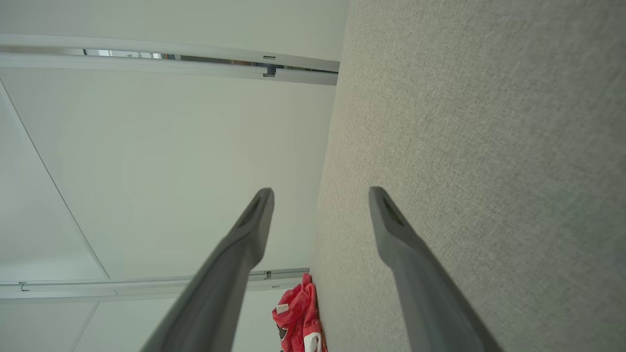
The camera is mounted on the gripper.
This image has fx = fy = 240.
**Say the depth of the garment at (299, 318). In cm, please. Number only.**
54.9

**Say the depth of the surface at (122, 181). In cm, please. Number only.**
87.6

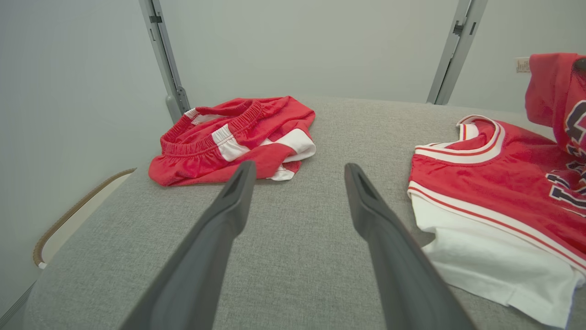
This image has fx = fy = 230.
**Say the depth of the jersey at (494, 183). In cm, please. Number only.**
24.7

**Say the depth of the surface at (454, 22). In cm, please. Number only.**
64.9

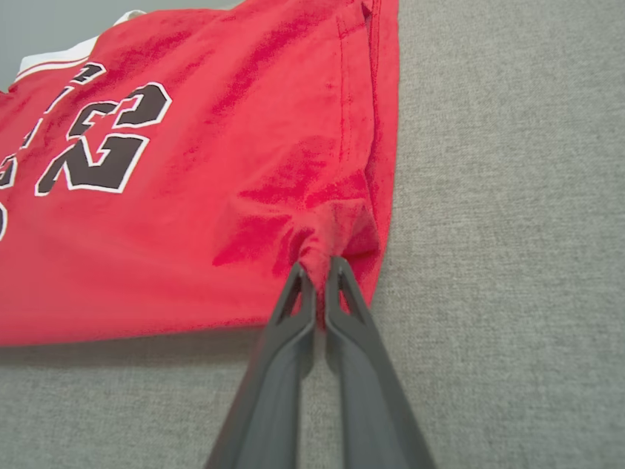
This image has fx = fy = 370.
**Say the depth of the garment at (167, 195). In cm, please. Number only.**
18.3

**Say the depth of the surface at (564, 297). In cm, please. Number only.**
11.4

